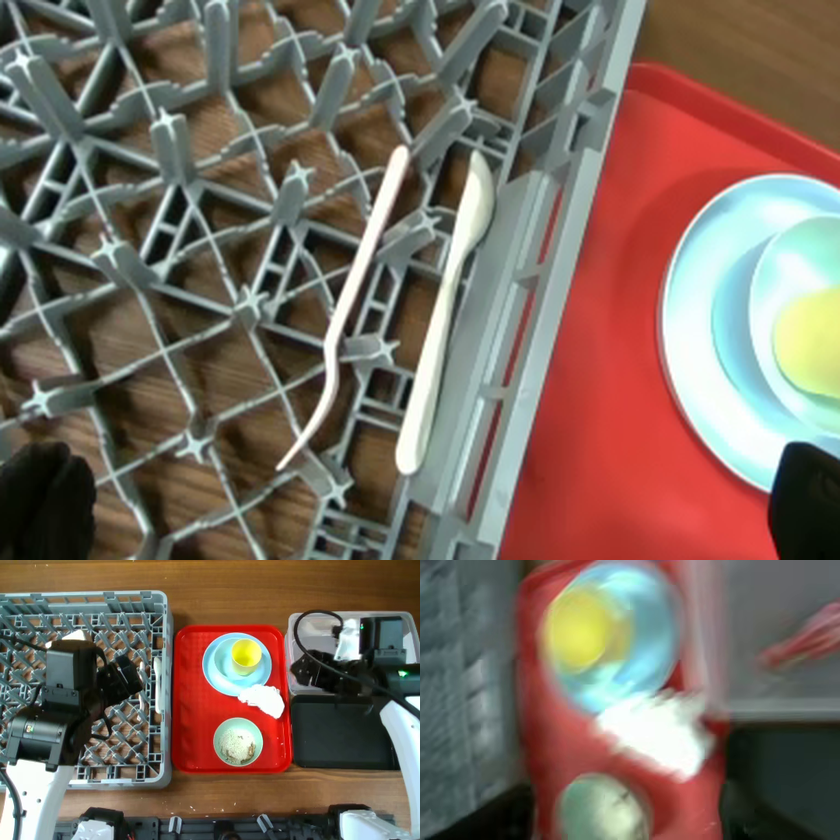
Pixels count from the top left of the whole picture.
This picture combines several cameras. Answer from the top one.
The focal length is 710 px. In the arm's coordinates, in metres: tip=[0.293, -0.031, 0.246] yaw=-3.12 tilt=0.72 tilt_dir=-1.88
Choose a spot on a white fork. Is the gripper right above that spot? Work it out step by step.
White fork: pixel (346, 302)
Going straight down, the gripper lands at: (283, 411)
Offset right in the picture ≈ 0.025 m
Offset up in the picture ≈ 0.049 m
Picture right, in the arm's axes = (cos(yaw), sin(yaw)) = (cos(-3.12), sin(-3.12)) = (-1.000, -0.022)
Picture up, in the arm's axes = (-sin(yaw), cos(yaw)) = (0.022, -1.000)
Move = offset right × picture right + offset up × picture up = 0.025 × (-1.000, -0.022) + 0.049 × (0.022, -1.000) = (-0.024, -0.050) m
New position = tip + move = (0.293, -0.031) + (-0.024, -0.050) = (0.269, -0.081) m
Distance to move = √((-0.024)² + (-0.050)²) = 0.055 m
Lined up (within 0.02 m)? 0.055 ≥ 0.02, so no
